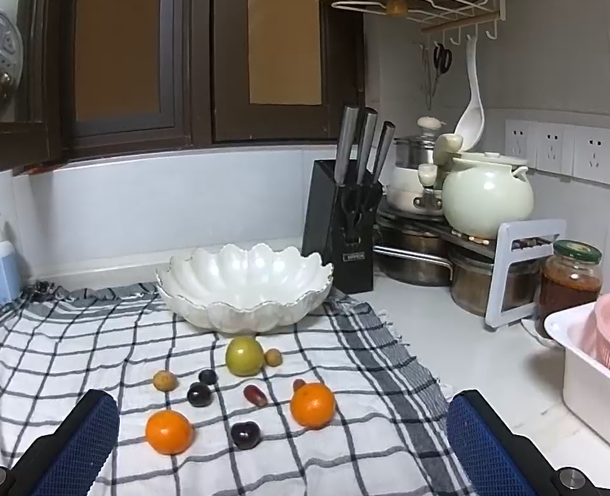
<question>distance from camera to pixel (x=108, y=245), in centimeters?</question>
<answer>71.6 cm.</answer>
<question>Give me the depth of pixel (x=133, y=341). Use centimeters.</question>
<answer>53.2 cm.</answer>
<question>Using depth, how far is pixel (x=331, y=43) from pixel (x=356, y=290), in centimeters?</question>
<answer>56.2 cm.</answer>
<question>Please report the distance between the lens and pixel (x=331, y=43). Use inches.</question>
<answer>33.0 in.</answer>
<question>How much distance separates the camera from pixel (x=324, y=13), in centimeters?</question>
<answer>81.5 cm.</answer>
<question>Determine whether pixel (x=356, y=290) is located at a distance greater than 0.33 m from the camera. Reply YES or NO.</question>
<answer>YES.</answer>
